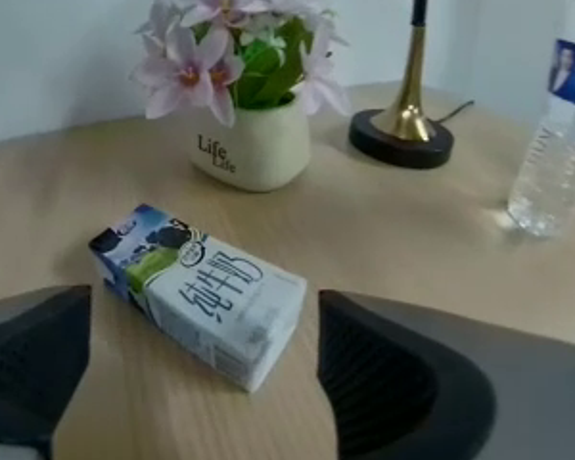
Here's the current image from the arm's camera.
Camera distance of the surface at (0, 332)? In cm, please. roughly 4.5 centimeters
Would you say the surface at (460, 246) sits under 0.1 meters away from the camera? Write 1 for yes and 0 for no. 0
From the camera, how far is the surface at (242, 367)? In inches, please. roughly 5.2 inches
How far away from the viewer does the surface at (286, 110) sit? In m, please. roughly 0.241 meters
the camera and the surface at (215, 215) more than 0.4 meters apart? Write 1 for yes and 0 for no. 0
